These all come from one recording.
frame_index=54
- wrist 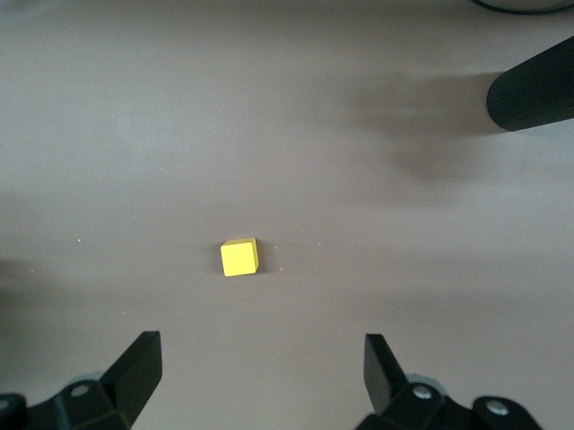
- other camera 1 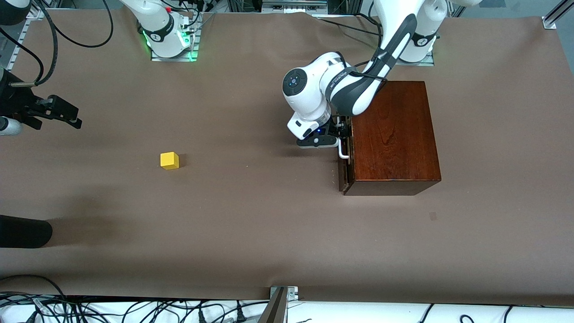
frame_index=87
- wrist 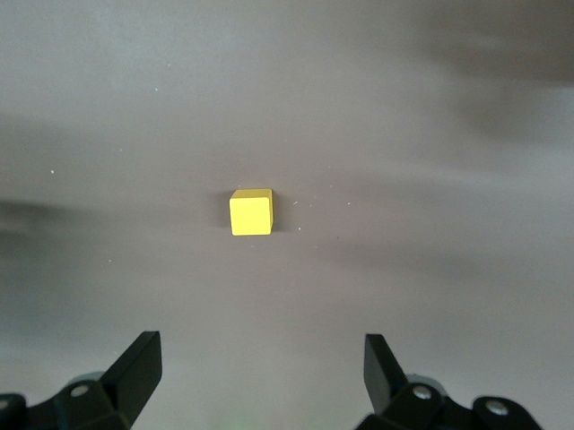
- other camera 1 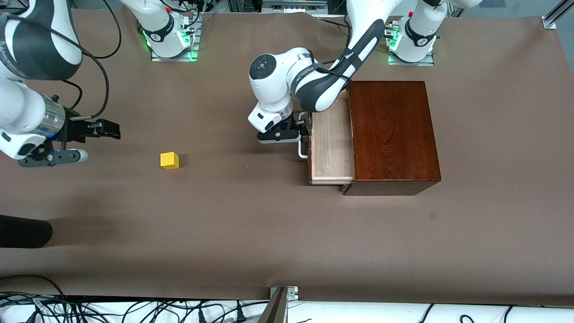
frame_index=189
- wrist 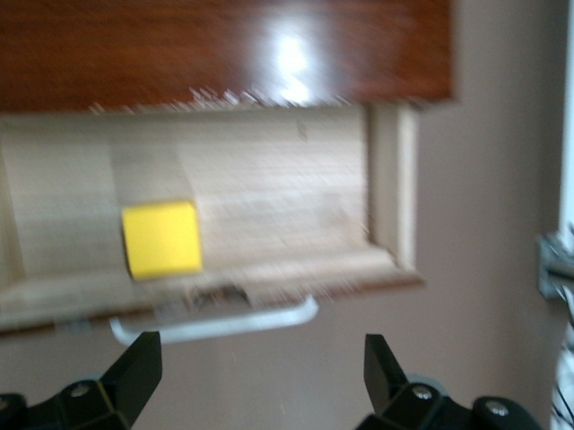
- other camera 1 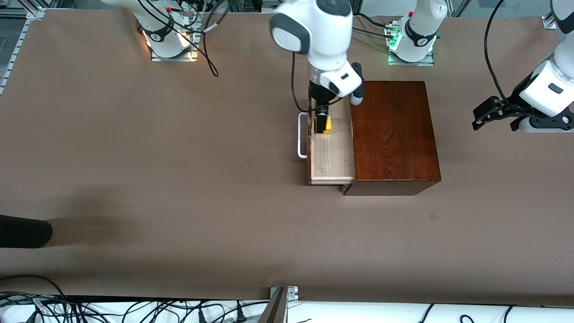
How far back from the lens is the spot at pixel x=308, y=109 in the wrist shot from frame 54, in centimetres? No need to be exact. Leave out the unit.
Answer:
56
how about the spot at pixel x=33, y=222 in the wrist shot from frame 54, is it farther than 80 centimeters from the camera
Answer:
No
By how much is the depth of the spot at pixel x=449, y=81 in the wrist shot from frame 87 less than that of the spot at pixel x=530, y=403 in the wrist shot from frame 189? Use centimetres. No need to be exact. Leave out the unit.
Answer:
14
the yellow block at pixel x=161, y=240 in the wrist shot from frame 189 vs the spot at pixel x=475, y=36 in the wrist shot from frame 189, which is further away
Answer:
spot at pixel x=475, y=36 in the wrist shot from frame 189
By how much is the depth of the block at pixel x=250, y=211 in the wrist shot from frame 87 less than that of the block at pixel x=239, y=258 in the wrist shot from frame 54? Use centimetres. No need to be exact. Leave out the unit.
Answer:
11
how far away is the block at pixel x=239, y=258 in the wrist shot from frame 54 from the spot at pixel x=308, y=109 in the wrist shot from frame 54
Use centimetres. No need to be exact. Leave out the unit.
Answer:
26
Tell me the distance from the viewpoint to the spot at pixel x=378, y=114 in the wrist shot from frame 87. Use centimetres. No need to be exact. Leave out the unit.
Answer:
44
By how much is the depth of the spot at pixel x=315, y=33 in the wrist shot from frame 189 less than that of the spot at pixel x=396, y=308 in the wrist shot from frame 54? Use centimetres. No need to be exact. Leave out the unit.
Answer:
38
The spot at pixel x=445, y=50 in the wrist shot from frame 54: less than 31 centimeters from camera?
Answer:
No
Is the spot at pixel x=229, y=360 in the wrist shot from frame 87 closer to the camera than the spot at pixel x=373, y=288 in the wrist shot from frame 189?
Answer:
No
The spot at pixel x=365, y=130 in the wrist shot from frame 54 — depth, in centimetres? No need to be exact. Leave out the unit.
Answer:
56
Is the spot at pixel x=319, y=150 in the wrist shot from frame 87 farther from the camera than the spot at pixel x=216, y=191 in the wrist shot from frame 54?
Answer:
No
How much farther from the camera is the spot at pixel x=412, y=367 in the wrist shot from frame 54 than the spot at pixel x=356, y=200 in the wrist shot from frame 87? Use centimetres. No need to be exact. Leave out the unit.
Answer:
13
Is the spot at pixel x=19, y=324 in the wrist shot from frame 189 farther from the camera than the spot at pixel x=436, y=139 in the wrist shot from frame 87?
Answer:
No
